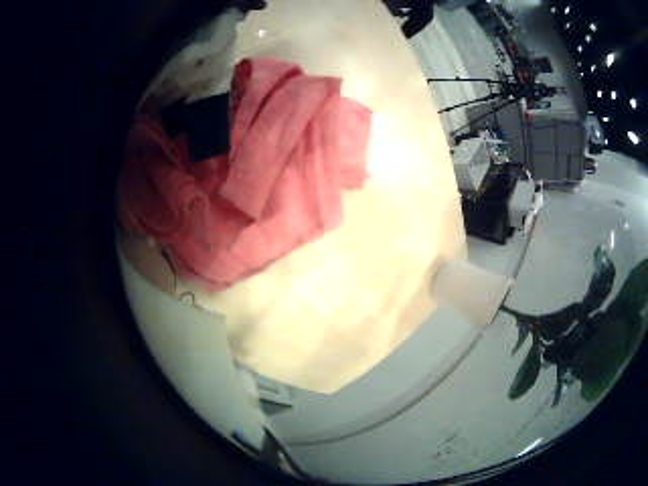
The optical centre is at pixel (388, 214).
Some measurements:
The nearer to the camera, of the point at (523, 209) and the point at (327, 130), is the point at (327, 130).
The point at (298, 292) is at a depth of 229 mm.
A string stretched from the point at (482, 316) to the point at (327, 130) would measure 508 mm.
